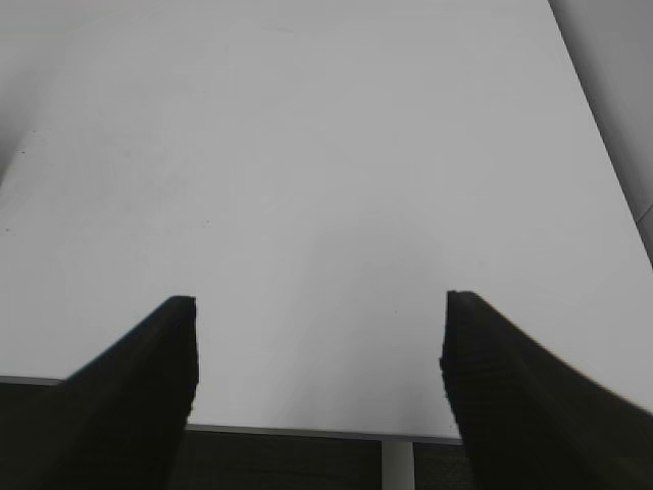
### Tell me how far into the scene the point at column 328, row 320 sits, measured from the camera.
about 0.369 m

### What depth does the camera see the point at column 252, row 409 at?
about 0.330 m

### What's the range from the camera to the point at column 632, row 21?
about 0.488 m

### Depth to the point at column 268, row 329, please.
about 0.363 m

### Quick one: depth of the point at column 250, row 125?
about 0.487 m

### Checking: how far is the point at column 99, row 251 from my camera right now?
about 0.397 m

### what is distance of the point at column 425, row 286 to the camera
about 0.388 m

